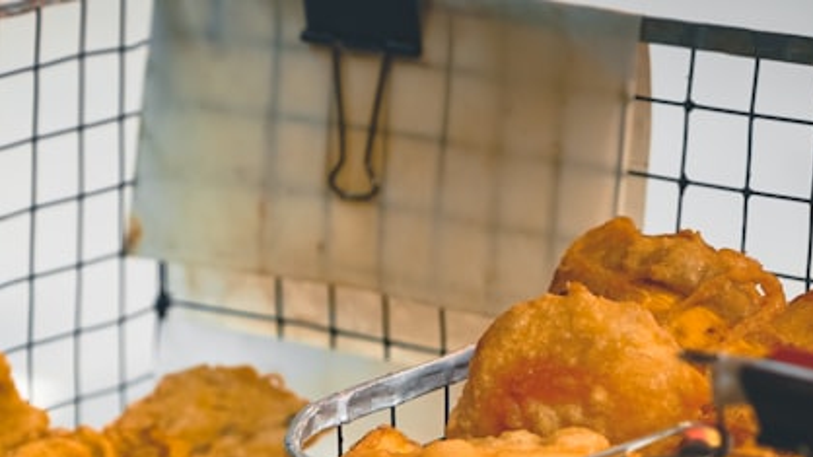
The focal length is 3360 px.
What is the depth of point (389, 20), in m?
1.260
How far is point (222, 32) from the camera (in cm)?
131.2
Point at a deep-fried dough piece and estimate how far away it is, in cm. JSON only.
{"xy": [578, 372], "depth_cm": 101.1}
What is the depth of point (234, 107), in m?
1.321
